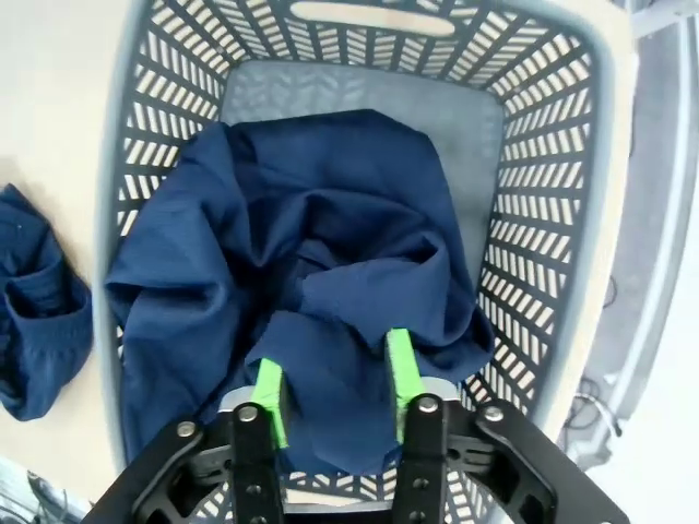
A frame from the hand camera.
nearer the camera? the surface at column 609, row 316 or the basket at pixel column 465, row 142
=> the basket at pixel column 465, row 142
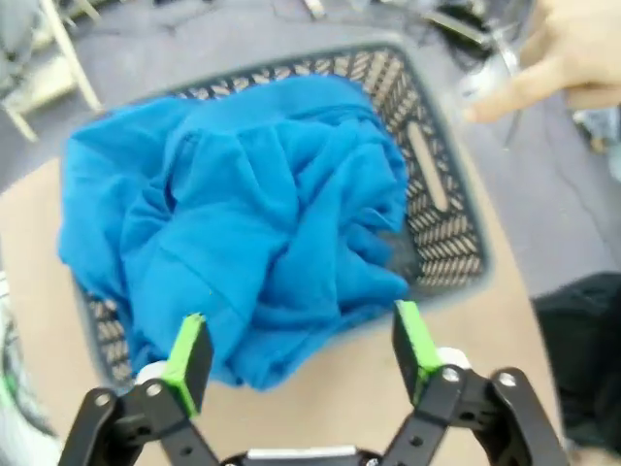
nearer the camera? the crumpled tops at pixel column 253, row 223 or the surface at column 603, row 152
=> the crumpled tops at pixel column 253, row 223
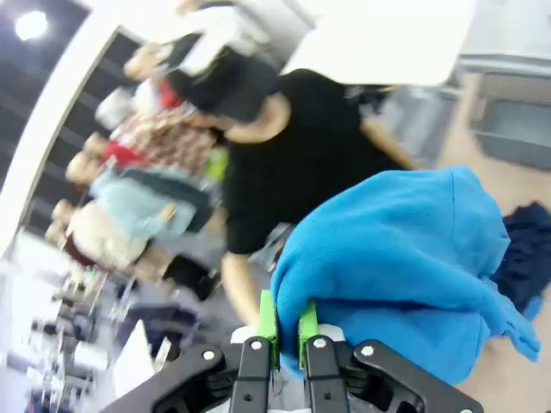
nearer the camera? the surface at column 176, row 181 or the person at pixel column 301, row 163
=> the person at pixel column 301, row 163
